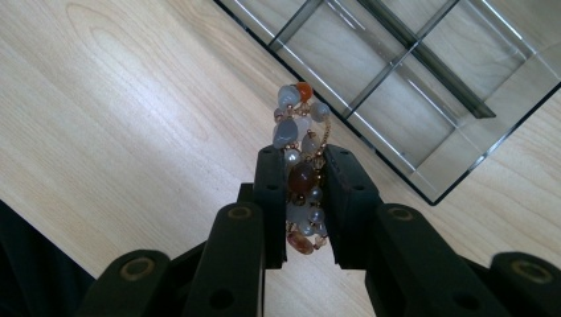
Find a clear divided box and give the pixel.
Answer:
(422, 73)

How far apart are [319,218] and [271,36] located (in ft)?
0.426

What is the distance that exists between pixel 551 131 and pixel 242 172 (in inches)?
7.79

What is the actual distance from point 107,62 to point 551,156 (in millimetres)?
293

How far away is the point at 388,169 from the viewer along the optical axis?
0.188m

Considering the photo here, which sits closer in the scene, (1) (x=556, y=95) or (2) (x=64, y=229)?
(1) (x=556, y=95)

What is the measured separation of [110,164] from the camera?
7.74 inches

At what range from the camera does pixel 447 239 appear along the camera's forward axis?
0.631ft

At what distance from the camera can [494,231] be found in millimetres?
190

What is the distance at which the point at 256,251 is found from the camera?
2.30 inches

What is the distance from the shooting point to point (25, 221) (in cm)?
22.4

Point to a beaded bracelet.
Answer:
(301, 173)

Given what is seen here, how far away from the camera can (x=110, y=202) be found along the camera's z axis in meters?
0.200

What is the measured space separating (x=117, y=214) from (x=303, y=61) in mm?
165

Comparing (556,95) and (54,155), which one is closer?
(556,95)

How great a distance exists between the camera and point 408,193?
0.189 m

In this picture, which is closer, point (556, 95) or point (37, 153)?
point (556, 95)

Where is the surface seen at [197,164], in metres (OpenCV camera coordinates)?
(-0.055, 0.004, 0.193)

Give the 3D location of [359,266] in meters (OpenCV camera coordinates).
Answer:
(0.022, 0.031, 0.081)
